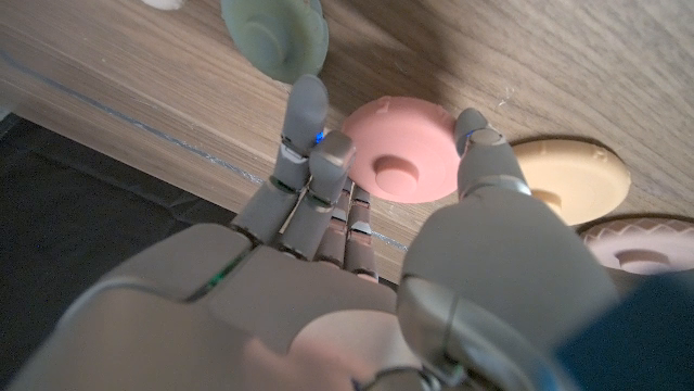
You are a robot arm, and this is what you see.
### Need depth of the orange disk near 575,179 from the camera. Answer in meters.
0.157 meters

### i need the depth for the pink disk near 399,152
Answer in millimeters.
130 millimeters

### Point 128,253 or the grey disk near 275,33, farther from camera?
Point 128,253

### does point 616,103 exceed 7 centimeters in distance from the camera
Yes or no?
Yes

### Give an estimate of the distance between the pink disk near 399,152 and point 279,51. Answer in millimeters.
86 millimeters

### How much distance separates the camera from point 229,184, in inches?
16.7 inches

